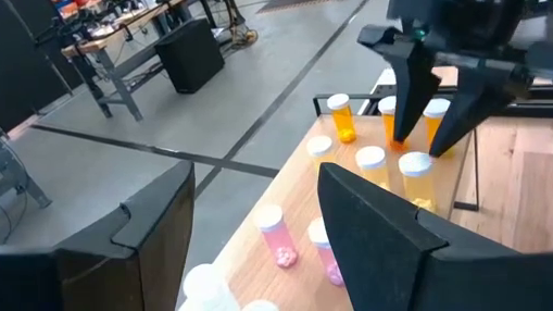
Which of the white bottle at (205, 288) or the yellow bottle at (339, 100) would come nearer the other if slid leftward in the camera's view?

The yellow bottle

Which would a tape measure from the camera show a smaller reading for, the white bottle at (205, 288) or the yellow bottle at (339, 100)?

The white bottle

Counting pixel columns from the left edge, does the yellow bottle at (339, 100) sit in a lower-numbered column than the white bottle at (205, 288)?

No

